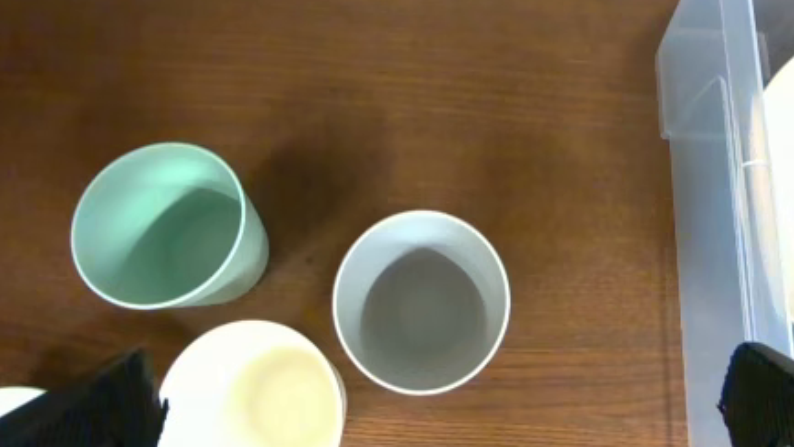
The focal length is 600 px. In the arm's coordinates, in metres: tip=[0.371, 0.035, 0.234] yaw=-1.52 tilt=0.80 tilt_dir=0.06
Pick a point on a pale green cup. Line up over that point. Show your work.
Pale green cup: at (167, 228)
Going straight down, the gripper lands at: (444, 380)
Gap right in the picture ≈ -0.157 m
Gap up in the picture ≈ 0.078 m
Picture right, in the arm's axes = (cos(yaw), sin(yaw)) = (cos(-1.52), sin(-1.52)) = (0.051, -0.999)
Picture up, in the arm's axes = (-sin(yaw), cos(yaw)) = (0.999, 0.051)
Move = gap right * picture right + gap up * picture up = -0.157 * (0.051, -0.999) + 0.078 * (0.999, 0.051) = (0.070, 0.161) m
Goal = tip + move = (0.371, 0.035) + (0.070, 0.161) = (0.441, 0.196) m
Length of the move = sqrt(0.070^2 + 0.161^2) = 0.176 m
Lined up before moving (within 0.02 m)? 0.176 >= 0.02, so no
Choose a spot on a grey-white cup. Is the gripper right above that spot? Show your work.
Grey-white cup: at (419, 292)
Going straight down, the gripper lands at: (444, 380)
Gap right in the picture ≈ -0.015 m
Gap up in the picture ≈ 0.047 m
Picture right, in the arm's axes = (cos(yaw), sin(yaw)) = (cos(-1.52), sin(-1.52)) = (0.051, -0.999)
Picture up, in the arm's axes = (-sin(yaw), cos(yaw)) = (0.999, 0.051)
Move = gap right * picture right + gap up * picture up = -0.015 * (0.051, -0.999) + 0.047 * (0.999, 0.051) = (0.046, 0.017) m
Goal = tip + move = (0.371, 0.035) + (0.046, 0.017) = (0.417, 0.052) m
Length of the move = sqrt(0.046^2 + 0.017^2) = 0.049 m
Lined up (within 0.02 m)? 0.049 >= 0.02, so no
